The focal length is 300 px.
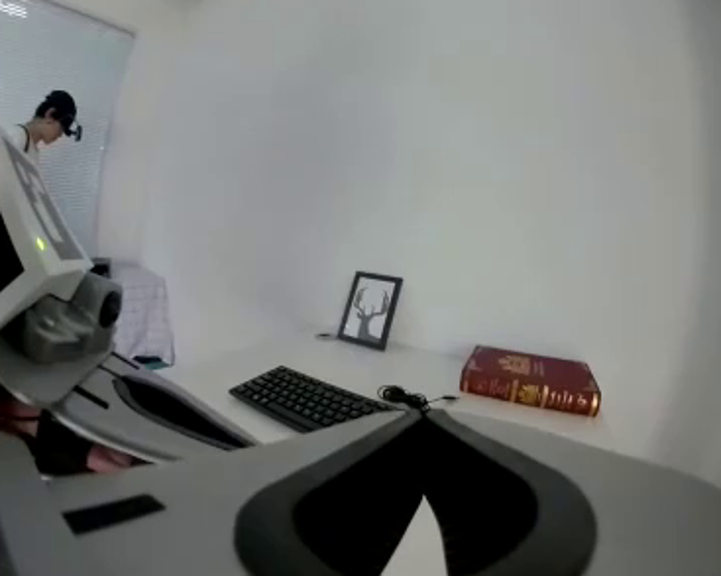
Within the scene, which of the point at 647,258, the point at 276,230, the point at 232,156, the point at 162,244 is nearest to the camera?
the point at 647,258

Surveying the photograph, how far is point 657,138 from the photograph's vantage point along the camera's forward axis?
410 mm

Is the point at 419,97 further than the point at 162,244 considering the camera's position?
No

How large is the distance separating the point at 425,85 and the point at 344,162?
1.090 feet

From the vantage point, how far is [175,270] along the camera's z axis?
157.5 centimetres

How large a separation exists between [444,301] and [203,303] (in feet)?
3.874

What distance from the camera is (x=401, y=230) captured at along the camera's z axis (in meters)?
0.801

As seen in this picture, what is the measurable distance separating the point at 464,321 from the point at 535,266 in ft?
0.740

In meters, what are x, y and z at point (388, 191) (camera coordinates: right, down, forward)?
(0.072, -0.272, 0.813)

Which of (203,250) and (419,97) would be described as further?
(203,250)

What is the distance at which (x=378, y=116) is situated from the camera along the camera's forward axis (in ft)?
2.659

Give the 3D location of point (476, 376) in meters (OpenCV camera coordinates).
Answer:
(0.220, 0.177, 0.539)

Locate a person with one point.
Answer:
[57,116]

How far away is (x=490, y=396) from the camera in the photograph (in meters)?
0.527

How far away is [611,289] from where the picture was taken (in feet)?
1.688

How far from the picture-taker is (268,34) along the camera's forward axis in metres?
1.094

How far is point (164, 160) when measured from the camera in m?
1.655

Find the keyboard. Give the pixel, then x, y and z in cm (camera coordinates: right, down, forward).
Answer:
(307,400), at (-9.1, 18.4, 48.7)

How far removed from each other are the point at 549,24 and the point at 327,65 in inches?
28.84
